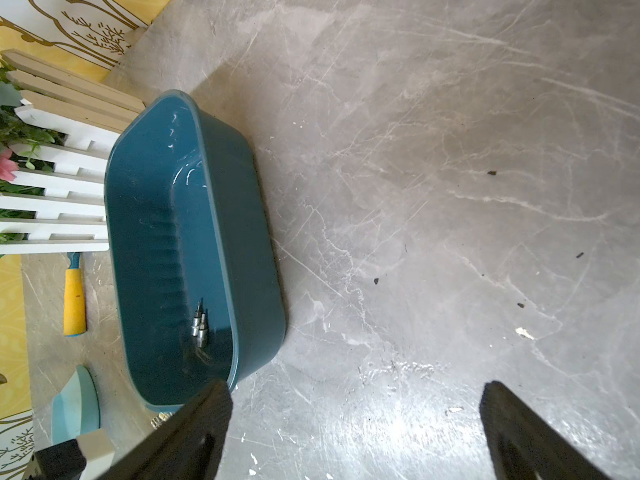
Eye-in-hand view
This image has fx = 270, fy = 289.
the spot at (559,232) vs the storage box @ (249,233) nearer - The spot at (559,232).
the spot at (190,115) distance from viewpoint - 10.4 inches.
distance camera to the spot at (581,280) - 5.4 inches.
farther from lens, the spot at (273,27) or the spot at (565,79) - The spot at (273,27).
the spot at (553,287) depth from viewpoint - 5.7 inches.
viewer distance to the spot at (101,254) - 18.7 inches.
